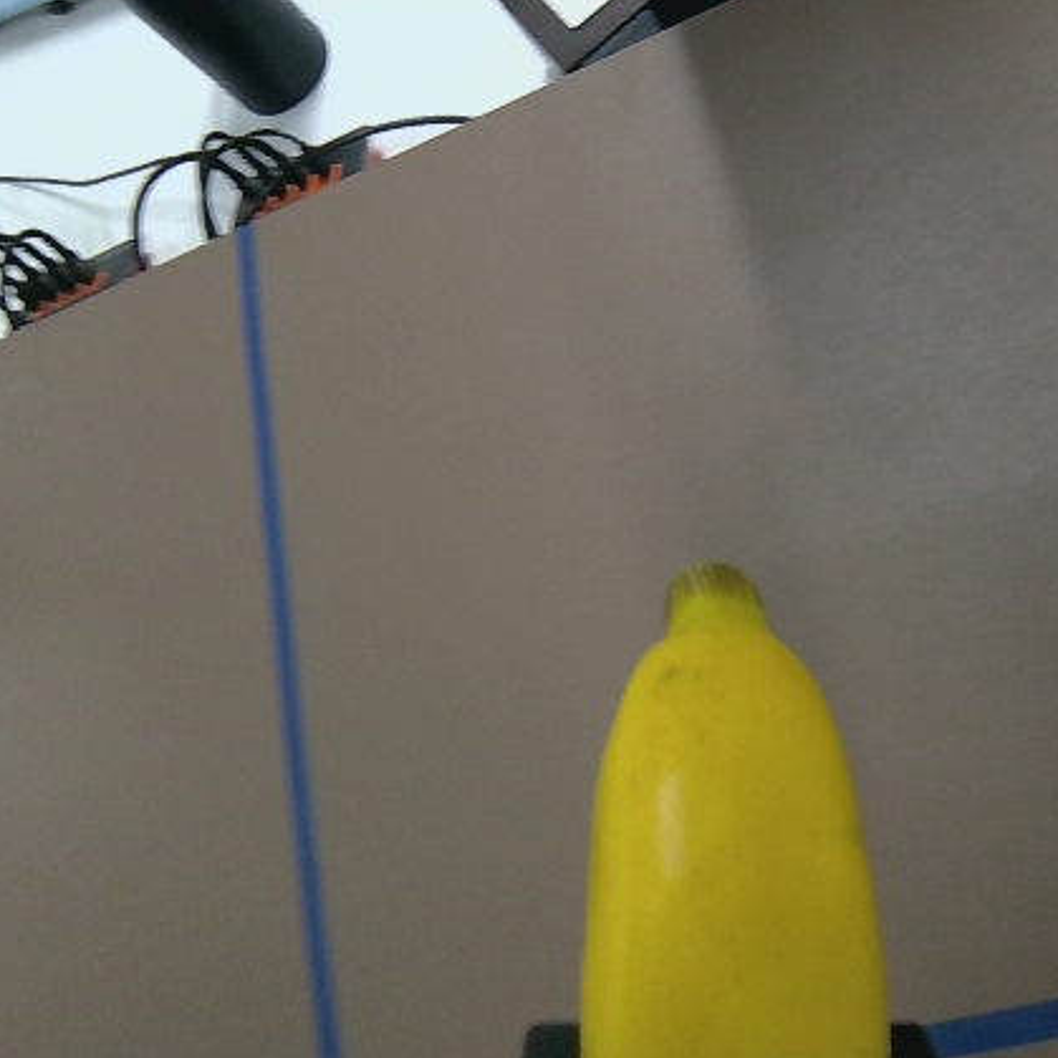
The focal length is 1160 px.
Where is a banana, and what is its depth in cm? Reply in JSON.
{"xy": [733, 943], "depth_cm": 12.8}
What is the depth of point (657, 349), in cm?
46.0
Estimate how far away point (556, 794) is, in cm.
42.0
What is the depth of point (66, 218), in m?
0.79
